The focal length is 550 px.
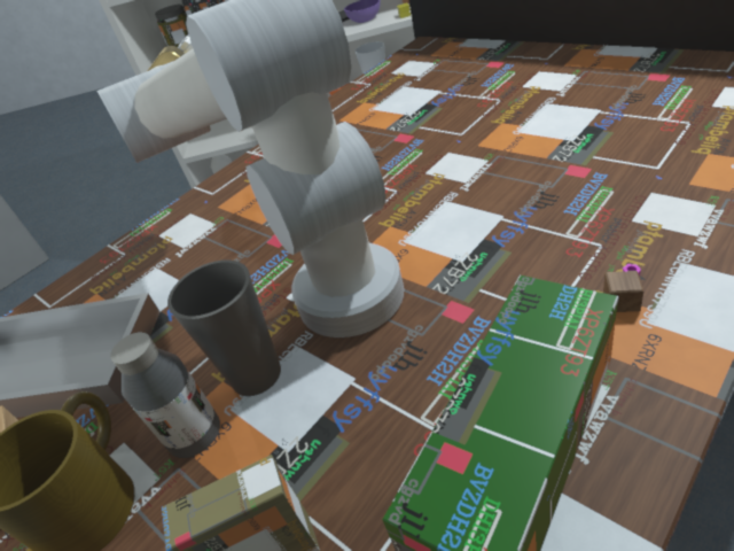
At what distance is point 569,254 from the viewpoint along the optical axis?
0.539m

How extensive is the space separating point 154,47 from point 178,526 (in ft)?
4.798

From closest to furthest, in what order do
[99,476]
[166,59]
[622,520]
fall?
[622,520] → [99,476] → [166,59]

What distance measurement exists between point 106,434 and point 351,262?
0.832ft

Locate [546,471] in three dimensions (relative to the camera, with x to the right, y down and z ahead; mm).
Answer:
(101, 110, 308)

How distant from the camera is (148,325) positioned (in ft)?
1.909

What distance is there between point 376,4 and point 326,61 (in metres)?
1.105

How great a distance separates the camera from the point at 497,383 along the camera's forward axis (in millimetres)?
358

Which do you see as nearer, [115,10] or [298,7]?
[298,7]

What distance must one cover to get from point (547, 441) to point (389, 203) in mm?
406

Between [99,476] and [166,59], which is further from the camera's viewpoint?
[166,59]

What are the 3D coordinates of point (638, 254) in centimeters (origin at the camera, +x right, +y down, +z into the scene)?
(25.7, -2.0, 51.9)

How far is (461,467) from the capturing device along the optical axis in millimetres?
320

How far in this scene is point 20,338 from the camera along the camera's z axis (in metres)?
0.623

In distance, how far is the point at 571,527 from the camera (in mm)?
350

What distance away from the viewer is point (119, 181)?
249.8 cm

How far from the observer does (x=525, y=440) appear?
0.325 metres

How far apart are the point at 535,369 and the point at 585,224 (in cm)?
26.2

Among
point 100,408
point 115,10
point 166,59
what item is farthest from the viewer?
point 115,10

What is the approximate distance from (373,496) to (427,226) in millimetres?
319

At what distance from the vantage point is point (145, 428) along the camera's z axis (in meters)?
0.488

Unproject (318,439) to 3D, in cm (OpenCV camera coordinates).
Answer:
(-3.9, 13.2, 44.1)
